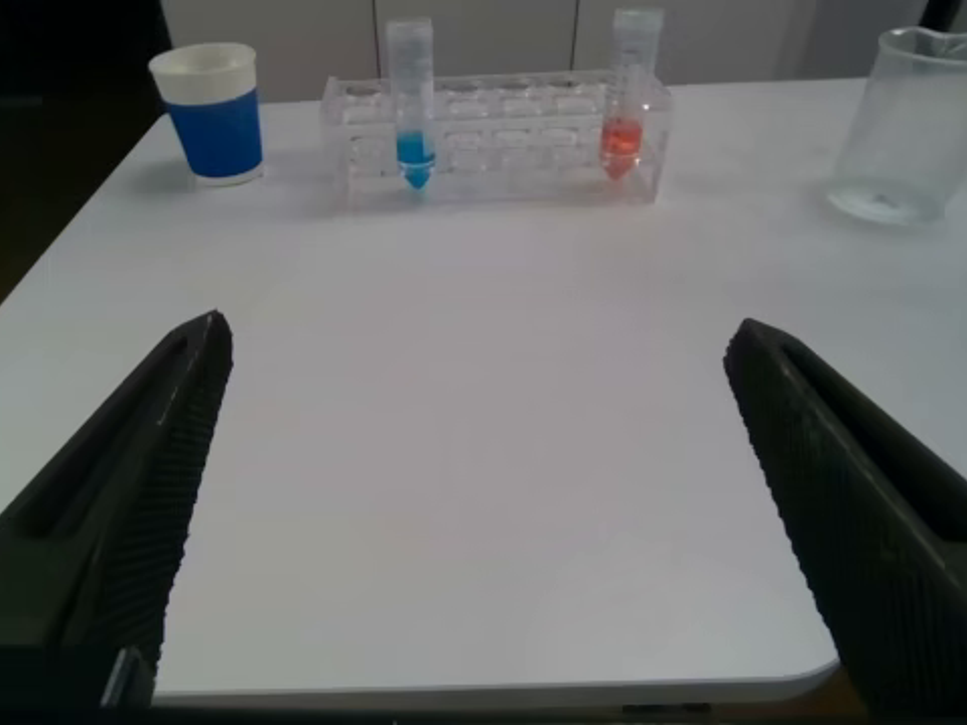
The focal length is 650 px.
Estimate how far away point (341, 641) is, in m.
0.23
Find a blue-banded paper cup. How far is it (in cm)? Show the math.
Pixel: (202, 73)
Edges: (201, 44), (211, 184)
Size in pixels = √((211 − 201)² + (184 − 44)²) = 140 px
Actual size ≈ 10.7 cm
Distance from the camera = focal length × actual size / size in pixels = 650 × 10.7 / 140 = 49.7 cm
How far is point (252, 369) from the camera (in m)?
0.35
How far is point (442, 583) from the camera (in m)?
0.24
